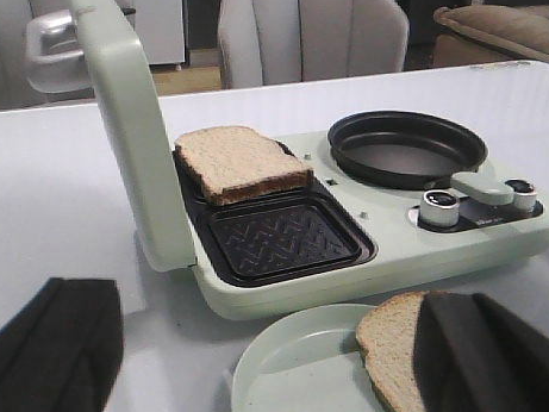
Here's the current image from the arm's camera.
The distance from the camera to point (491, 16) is 178.4 centimetres.
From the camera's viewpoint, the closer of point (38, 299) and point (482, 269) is point (38, 299).
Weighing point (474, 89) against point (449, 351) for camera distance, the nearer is point (449, 351).
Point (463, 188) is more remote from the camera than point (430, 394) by 40.9 centimetres.
